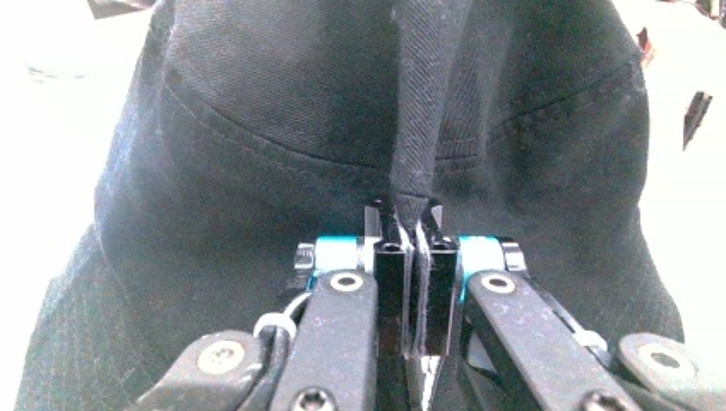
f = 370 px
Estimate the distance from the camera to the spot at pixel x=336, y=144. I need it in m.
approximately 0.117 m
What depth would a depth sensor at the camera report for the hat near x=257, y=161 (m)?
approximately 0.115 m
Which is further off, the spot at pixel x=189, y=220 or the spot at pixel x=372, y=64?
the spot at pixel x=189, y=220
Given 0.04 m, is the spot at pixel x=509, y=297 nearer the camera than that? Return a boolean.
false
